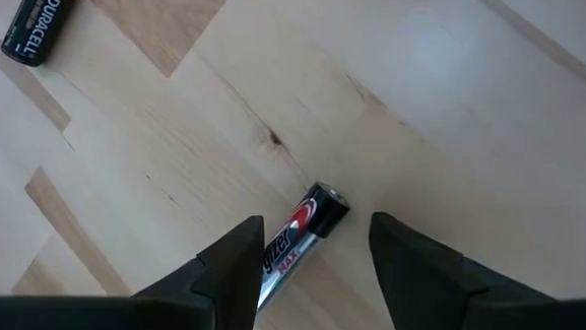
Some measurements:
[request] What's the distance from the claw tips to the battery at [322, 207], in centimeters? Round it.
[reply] 2 centimeters, roughly.
